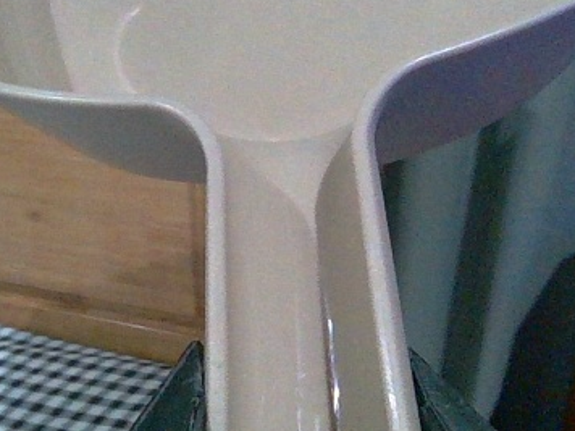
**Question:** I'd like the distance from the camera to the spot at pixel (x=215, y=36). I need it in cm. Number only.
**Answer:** 20.9

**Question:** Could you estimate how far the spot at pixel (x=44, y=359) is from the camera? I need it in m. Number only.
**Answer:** 0.682

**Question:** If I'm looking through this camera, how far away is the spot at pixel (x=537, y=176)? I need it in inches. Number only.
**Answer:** 28.5

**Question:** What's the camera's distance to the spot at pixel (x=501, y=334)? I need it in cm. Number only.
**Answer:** 79.4

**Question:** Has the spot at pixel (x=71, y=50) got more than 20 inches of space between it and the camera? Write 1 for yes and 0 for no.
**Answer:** 0

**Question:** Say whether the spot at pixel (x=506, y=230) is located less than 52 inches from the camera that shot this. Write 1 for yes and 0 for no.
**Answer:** 1

